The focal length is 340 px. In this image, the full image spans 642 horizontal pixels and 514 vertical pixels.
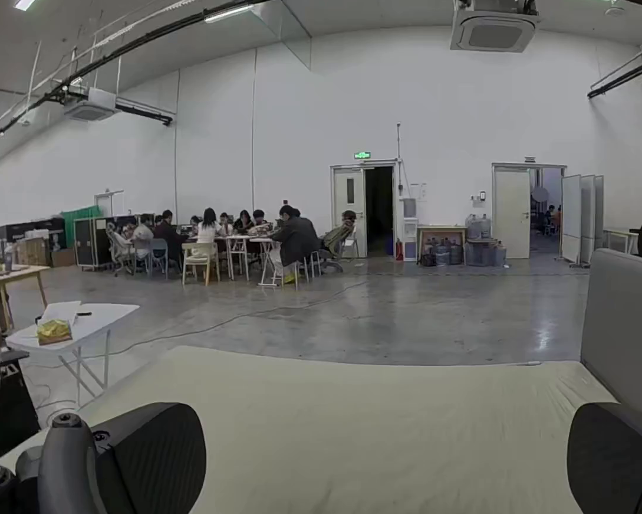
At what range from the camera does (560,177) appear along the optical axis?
6056 mm

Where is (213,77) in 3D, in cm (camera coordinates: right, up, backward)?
(-294.7, 456.1, -772.8)

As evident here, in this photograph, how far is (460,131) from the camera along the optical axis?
6.343 m

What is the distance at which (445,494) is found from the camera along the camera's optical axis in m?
0.638

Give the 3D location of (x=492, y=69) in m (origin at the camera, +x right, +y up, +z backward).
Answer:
(3.562, 4.139, -5.883)

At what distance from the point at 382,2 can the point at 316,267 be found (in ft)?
17.796

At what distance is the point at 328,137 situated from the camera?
717.1 centimetres

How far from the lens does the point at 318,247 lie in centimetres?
548.5

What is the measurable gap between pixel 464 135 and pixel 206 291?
19.106ft

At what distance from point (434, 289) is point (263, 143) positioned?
17.259 feet

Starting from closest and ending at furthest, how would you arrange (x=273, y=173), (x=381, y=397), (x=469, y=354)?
(x=381, y=397), (x=469, y=354), (x=273, y=173)

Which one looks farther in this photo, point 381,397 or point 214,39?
point 214,39

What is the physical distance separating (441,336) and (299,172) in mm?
5512

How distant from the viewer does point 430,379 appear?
4.008 feet

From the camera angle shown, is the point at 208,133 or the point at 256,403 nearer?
the point at 256,403

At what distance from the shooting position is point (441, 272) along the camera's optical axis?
571.7cm

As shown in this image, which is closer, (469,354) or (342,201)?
(469,354)

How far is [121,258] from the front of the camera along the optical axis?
21.371ft

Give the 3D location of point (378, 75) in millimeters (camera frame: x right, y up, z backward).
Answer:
(1129, 3999, -6648)

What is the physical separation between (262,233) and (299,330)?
96.87 inches

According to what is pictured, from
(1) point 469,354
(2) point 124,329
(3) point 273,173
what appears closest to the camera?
(1) point 469,354

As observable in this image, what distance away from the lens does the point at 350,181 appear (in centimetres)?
728.5

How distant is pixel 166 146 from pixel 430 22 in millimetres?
7272
